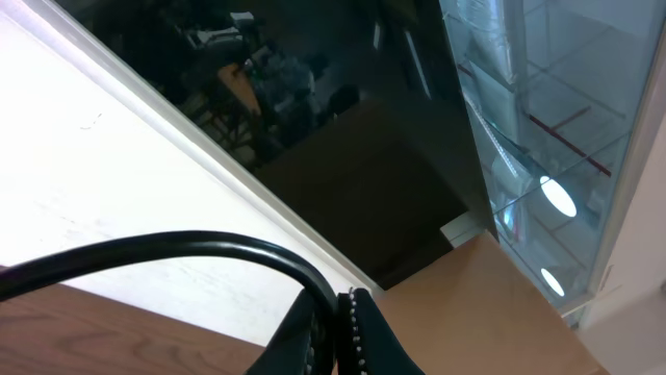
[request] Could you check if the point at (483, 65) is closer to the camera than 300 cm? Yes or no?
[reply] Yes.
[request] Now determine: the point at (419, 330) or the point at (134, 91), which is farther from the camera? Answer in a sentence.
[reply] Measured from the camera, the farther of the point at (419, 330) and the point at (134, 91) is the point at (419, 330).
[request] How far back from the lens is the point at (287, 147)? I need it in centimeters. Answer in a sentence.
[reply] In this image, the depth of the point at (287, 147) is roughly 64.9 cm.
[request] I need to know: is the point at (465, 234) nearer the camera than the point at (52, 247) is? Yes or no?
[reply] No.
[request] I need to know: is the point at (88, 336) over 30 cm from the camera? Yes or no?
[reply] Yes.
